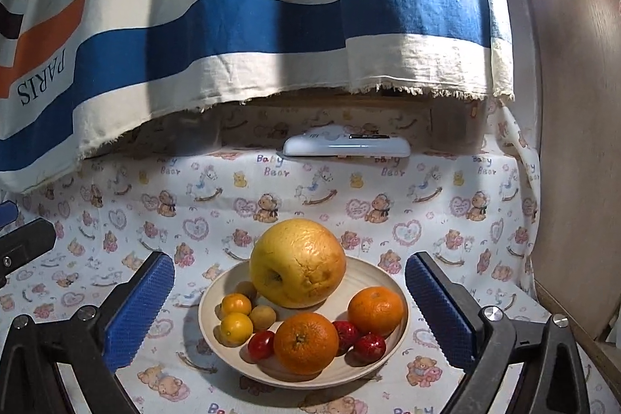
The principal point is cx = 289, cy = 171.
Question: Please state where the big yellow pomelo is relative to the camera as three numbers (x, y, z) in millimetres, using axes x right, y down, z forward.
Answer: 5, 75, 225

